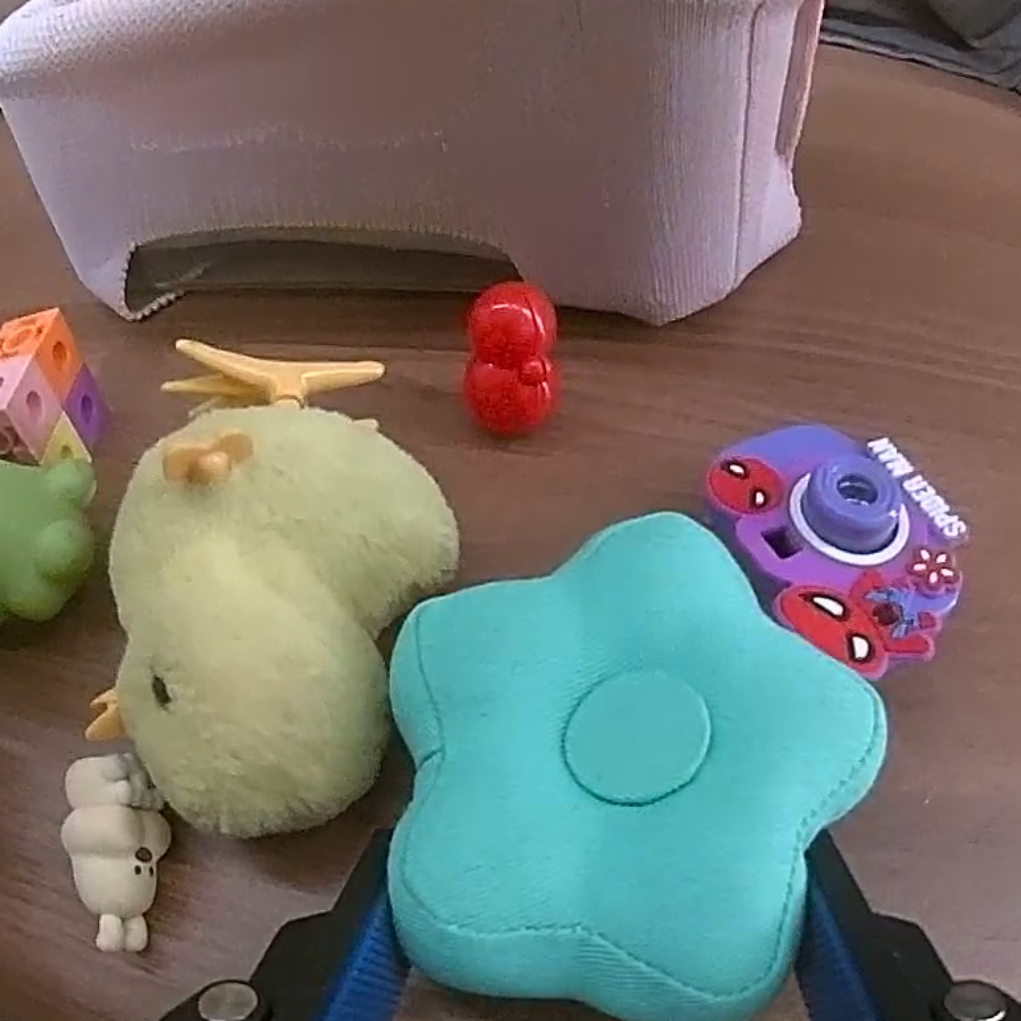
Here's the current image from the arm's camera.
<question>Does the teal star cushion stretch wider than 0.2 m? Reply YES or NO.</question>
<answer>NO.</answer>
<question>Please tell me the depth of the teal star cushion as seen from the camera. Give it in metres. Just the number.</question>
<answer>0.110</answer>
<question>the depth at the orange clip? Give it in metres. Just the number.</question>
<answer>0.145</answer>
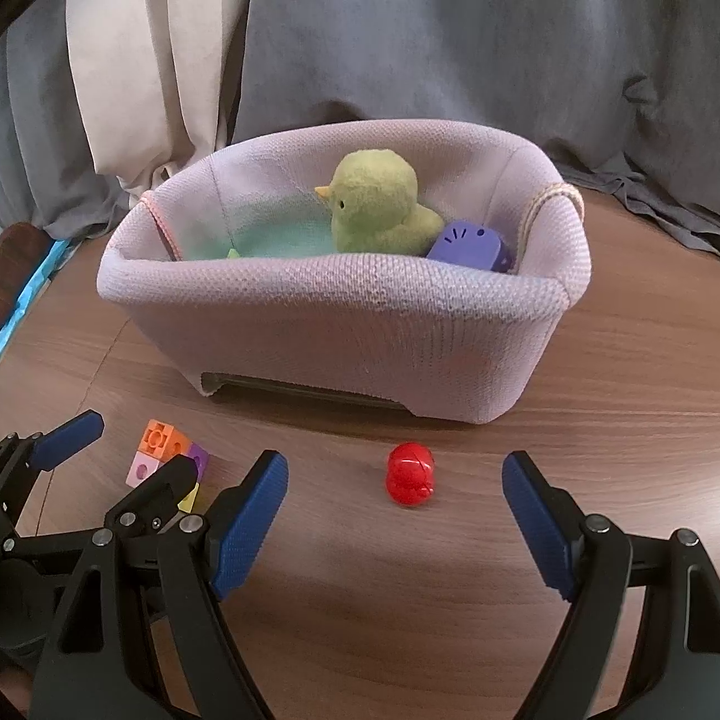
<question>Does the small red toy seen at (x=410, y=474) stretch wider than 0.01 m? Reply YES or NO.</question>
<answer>YES.</answer>
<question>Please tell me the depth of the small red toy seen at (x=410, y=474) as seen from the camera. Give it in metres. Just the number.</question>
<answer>0.139</answer>
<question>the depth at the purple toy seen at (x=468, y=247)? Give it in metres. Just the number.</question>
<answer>0.162</answer>
